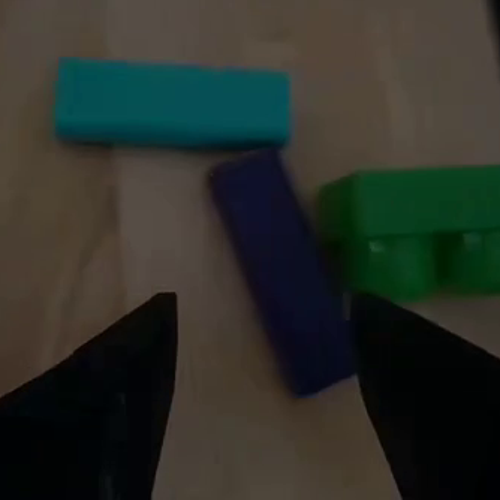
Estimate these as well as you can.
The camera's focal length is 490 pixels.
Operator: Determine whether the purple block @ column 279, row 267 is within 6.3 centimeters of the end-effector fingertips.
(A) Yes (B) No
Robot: A
